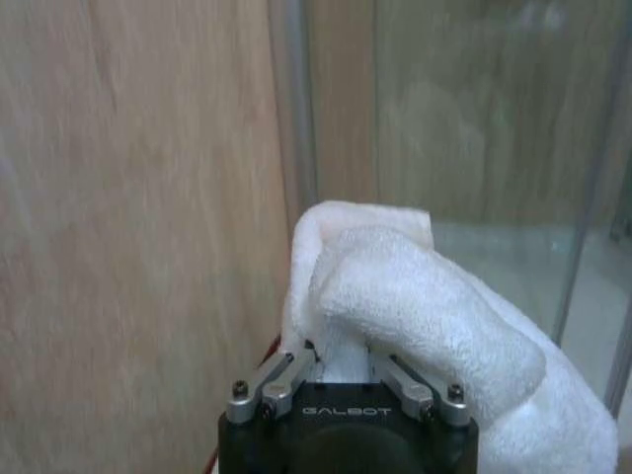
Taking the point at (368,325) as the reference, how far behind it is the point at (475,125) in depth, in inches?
about 11.6 inches
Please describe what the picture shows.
The picture shows a robotic gripper at a folded piece of fluffy cloth, with a wood-grained panel on the left and glass panels on the right.
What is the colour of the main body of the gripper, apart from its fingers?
Black
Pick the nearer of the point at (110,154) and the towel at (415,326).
the towel at (415,326)
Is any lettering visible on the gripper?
Yes, lettering is visible on the body of the gripper.
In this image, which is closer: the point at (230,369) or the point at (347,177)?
the point at (230,369)
